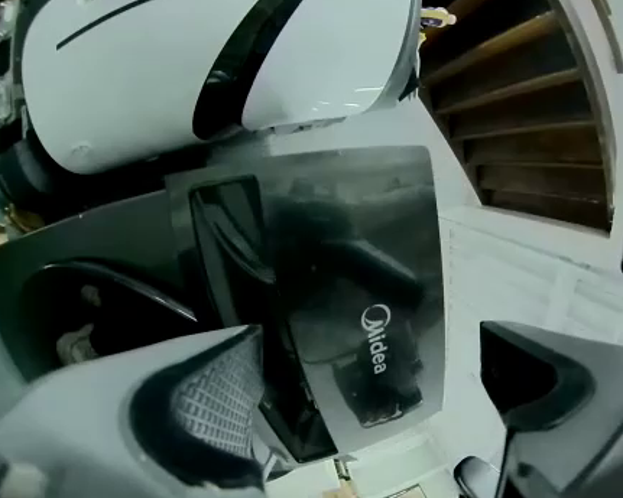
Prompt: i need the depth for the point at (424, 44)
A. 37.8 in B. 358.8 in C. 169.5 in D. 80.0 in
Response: A.

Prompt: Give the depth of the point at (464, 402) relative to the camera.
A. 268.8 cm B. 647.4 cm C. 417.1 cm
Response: A.

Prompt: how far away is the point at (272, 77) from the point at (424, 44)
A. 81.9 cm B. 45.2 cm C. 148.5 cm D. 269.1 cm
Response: C.

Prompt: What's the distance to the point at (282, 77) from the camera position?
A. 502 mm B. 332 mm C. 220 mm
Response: B.

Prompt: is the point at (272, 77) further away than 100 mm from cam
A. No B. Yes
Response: B.

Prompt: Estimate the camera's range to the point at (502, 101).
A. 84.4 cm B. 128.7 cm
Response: A.

